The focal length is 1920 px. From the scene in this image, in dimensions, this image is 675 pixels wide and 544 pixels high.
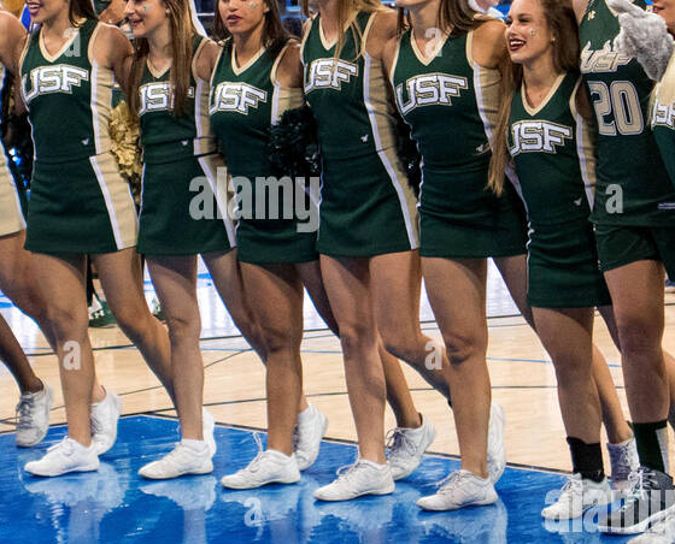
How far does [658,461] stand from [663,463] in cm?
3

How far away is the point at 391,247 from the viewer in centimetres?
660

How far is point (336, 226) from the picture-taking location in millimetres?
6700

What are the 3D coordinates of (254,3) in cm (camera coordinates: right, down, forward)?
(-30, -97, 693)

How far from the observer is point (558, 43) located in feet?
20.2

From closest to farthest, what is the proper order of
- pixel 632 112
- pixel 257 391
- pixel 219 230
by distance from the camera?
1. pixel 632 112
2. pixel 219 230
3. pixel 257 391

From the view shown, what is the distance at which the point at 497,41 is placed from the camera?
6.42 meters

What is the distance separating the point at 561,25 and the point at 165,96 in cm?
167

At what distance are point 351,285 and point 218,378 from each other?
264 cm

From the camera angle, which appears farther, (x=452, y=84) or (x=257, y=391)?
(x=257, y=391)

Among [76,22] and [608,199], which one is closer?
[608,199]

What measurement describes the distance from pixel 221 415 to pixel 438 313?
7.17 feet

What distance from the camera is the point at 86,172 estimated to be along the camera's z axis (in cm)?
728

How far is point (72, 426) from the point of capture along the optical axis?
7.42 metres

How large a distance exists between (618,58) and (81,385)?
2.63 metres

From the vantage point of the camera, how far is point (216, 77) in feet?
23.1

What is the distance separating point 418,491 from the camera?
23.1 ft

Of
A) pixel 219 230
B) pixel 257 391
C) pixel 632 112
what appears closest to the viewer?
pixel 632 112

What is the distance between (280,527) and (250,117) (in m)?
1.50

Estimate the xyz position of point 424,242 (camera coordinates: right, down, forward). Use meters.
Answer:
(0.29, -0.10, 6.47)

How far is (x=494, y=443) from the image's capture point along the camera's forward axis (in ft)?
22.7

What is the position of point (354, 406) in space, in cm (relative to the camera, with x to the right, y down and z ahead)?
(6, 48, 689)

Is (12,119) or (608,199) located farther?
(12,119)
